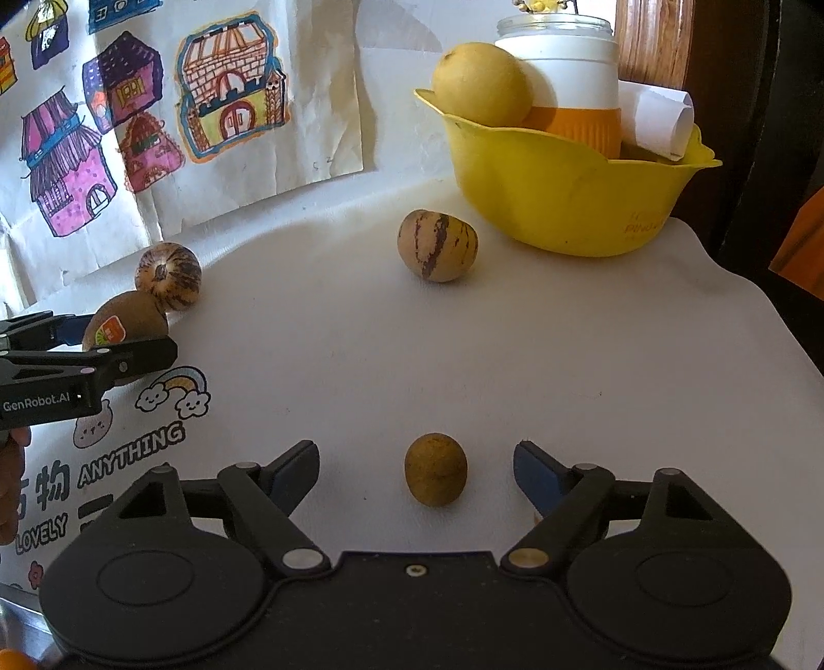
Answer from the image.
Give your best guess for how wide the striped tan fruit at (x=436, y=245) is.
A. 12 centimeters
B. 5 centimeters
C. 8 centimeters
B

Of the striped tan fruit at (x=436, y=245) and the yellow round fruit at (x=479, y=82), which one is farther from the camera?
A. the striped tan fruit
B. the yellow round fruit
A

Check whether the width of the small brown fruit at (x=436, y=459) is under 6 centimeters.
A. Yes
B. No
A

